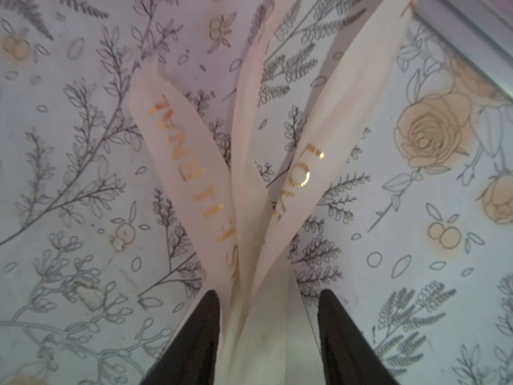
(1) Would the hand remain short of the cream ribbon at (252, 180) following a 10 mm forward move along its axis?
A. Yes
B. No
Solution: A
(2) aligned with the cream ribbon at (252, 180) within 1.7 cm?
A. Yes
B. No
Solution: B
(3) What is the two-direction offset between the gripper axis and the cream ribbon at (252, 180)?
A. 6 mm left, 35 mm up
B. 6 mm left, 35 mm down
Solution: A
